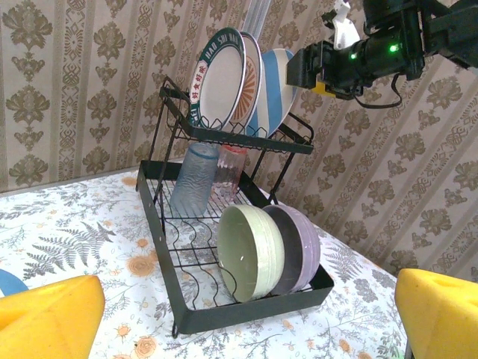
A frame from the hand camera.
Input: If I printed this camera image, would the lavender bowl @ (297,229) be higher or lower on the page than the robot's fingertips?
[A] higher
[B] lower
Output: A
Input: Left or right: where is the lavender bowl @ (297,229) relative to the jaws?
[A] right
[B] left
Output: A
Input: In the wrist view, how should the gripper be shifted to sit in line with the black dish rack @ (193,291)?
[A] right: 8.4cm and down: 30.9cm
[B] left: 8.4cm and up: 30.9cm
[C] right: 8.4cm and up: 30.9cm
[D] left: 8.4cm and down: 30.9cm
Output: D
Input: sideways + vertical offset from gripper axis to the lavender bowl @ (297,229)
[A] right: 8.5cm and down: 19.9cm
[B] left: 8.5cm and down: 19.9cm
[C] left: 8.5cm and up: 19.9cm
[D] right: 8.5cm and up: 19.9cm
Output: A
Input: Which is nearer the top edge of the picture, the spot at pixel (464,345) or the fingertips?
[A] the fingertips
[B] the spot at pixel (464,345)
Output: A
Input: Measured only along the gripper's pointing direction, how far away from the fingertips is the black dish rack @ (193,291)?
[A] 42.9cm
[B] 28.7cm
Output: B
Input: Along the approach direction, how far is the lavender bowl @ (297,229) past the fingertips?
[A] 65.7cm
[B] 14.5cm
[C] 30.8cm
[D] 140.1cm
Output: C
